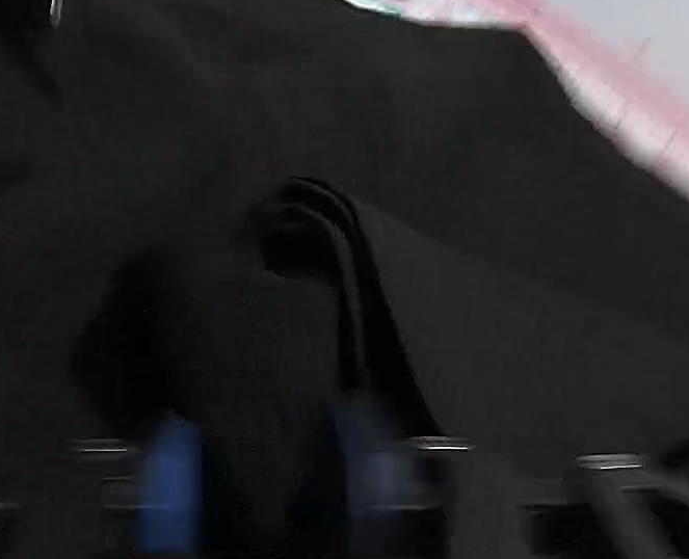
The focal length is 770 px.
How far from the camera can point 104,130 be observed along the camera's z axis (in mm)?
201

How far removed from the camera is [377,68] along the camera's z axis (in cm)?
30.1

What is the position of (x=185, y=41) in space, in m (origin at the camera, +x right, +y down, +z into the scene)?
(-0.058, -0.087, 0.269)

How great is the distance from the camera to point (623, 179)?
0.31 meters

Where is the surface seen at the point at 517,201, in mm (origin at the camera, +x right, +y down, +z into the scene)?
(63, -28, 276)

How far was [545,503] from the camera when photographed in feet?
0.27

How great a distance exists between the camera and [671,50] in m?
0.56

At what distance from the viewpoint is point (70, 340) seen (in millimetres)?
156

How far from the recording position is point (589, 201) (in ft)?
0.96

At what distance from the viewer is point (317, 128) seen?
0.26m

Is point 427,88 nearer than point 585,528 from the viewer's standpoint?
No

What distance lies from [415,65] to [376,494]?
249 millimetres

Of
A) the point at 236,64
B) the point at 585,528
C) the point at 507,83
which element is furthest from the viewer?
the point at 507,83

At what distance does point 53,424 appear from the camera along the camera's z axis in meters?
0.14

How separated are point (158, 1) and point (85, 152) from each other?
118mm

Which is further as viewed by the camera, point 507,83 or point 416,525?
point 507,83

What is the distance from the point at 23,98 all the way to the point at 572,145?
22.0cm

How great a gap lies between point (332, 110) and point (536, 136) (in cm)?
9.3

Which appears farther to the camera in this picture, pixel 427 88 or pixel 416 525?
pixel 427 88

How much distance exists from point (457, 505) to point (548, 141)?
25.2cm

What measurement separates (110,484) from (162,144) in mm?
136

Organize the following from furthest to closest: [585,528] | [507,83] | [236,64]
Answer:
1. [507,83]
2. [236,64]
3. [585,528]

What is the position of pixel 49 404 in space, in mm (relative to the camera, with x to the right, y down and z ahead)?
(-58, 26, 145)
